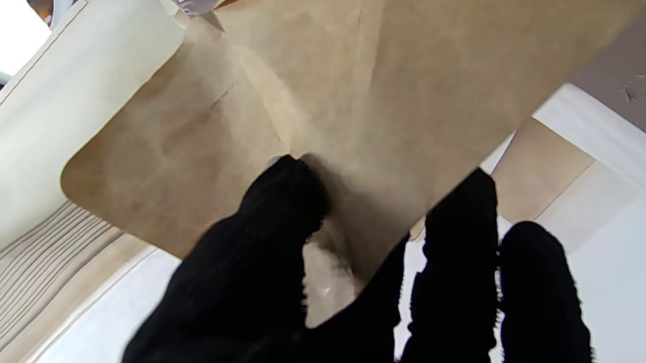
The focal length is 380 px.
1. What distance separates pixel (x=587, y=196) from the camera?
A. 221 mm B. 384 mm
B. 384 mm
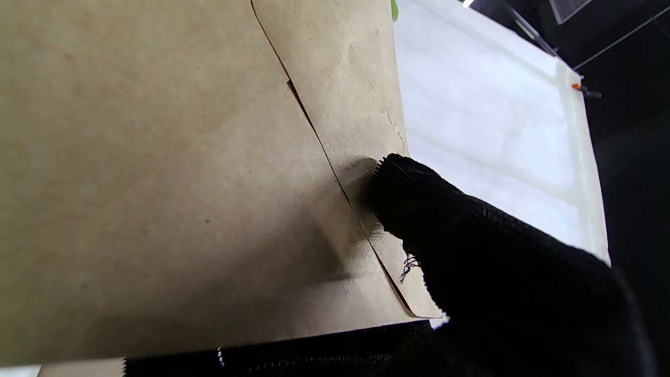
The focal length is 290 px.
2. What distance separates pixel (x=432, y=85) from the camera?
A. 1386 mm B. 722 mm C. 376 mm
B. 722 mm
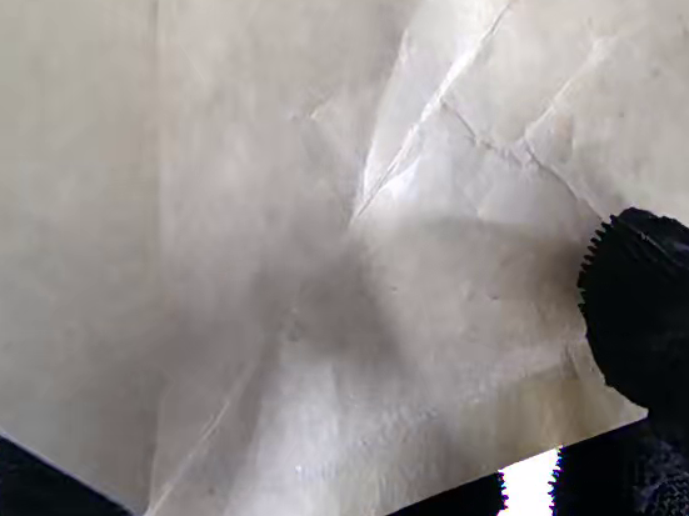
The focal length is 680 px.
3. What distance separates pixel (x=111, y=500) from the camera?
A. 44 mm B. 21 mm C. 90 mm D. 187 mm
C. 90 mm
